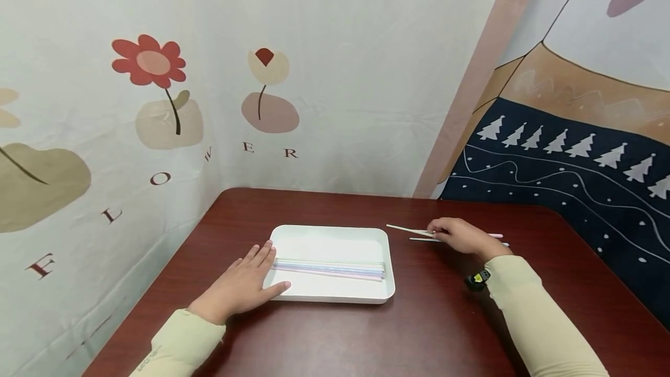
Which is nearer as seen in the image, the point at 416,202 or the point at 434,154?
the point at 434,154

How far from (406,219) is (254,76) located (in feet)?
1.765

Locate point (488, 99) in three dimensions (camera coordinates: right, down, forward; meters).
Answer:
(0.323, -0.220, 0.553)

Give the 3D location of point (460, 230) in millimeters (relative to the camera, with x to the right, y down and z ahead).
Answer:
(235, 96, 500)

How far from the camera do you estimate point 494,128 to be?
1.958ft

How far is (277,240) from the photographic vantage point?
566 mm

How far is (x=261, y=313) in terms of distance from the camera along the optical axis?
1.513 ft

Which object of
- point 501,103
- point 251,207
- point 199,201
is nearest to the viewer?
point 501,103

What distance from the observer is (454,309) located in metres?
0.481

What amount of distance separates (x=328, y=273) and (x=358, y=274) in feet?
0.212

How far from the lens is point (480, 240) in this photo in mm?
468

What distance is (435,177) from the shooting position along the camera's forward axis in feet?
2.262

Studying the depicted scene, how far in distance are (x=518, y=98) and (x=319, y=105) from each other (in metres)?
0.444

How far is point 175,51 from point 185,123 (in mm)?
150

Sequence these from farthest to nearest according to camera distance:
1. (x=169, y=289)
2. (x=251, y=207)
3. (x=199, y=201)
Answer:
1. (x=251, y=207)
2. (x=199, y=201)
3. (x=169, y=289)

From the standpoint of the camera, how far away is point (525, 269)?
1.365ft

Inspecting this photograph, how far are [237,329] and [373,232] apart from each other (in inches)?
13.72

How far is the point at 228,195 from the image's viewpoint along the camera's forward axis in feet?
2.384

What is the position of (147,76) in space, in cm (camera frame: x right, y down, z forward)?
(-36.0, -22.5, 45.1)

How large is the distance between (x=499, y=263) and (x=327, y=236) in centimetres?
35.1

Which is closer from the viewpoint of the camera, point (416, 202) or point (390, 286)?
point (390, 286)

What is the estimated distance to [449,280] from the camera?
1.759 ft
